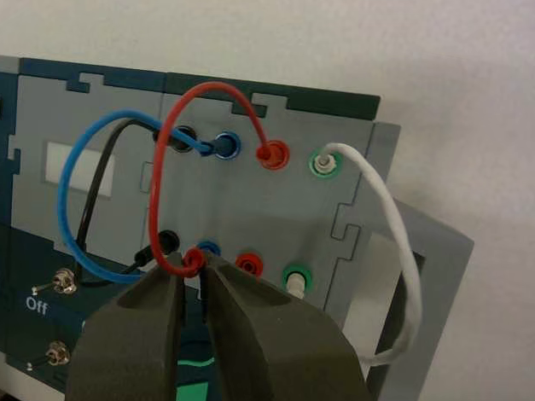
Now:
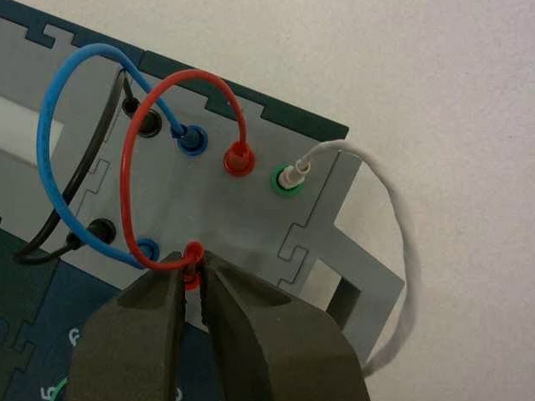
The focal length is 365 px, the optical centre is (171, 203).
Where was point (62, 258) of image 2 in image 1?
[141, 269]
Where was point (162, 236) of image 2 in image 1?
[218, 237]
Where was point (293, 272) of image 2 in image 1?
[350, 250]
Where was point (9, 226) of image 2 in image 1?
[93, 249]
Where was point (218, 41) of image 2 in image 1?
[243, 24]
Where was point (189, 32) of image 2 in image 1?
[213, 24]
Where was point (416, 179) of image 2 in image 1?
[497, 111]
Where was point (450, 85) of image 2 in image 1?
out of view
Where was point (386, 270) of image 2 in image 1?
[450, 232]
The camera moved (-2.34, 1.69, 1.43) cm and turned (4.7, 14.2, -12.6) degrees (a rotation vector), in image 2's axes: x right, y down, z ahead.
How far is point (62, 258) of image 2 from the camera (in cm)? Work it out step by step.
Match in image 1: (141, 269)
Lens distortion: small
Corrected for the turn = (141, 269) rotated by (-4.7, -14.2, 12.6) degrees = (27, 286)
Parallax in x = 27 - 62 = -35 px
Pixels from centre = 27 - 171 = -144 px
Depth = (focal length × move right - pixels from centre × move ahead) / parallax = (365 × (-2.34) - (-144) × 1.43) / (-35) = (-854.1 - (-205.92)) / (-35) = -648.18 / (-35) = 18.5 cm
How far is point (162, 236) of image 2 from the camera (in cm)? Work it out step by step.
Match in image 1: (218, 237)
Lens distortion: small
Corrected for the turn = (218, 237) rotated by (-4.7, -14.2, 12.6) degrees = (116, 267)
Parallax in x = 116 - 162 = -46 px
Pixels from centre = 116 - 171 = -55 px
Depth = (focal length × move right - pixels from centre × move ahead) / parallax = (365 × (-2.34) - (-55) × 1.43) / (-46) = (-854.1 - (-78.65)) / (-46) = -775.45 / (-46) = 16.9 cm
